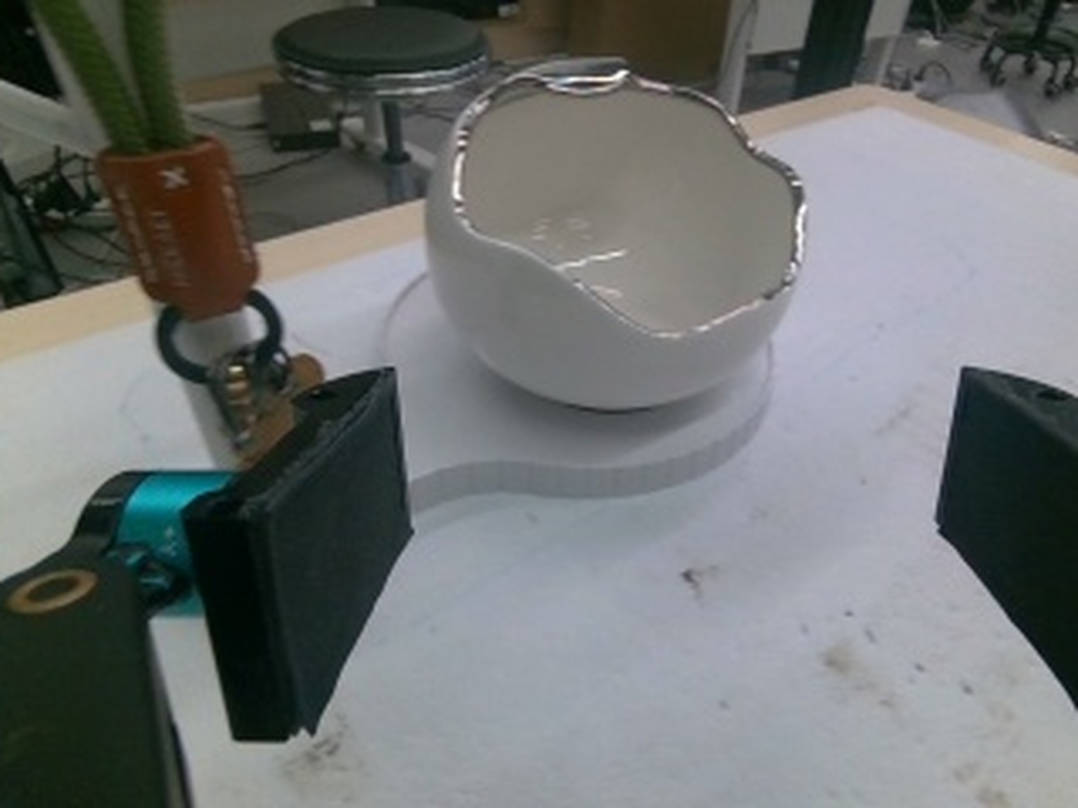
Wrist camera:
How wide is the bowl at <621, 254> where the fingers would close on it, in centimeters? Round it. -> About 12 centimeters.
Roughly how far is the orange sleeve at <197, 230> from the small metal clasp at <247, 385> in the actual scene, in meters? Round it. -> About 0.04 meters.
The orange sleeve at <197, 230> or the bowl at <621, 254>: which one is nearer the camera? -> The orange sleeve.
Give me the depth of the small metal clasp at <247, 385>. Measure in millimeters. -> About 174 millimeters.
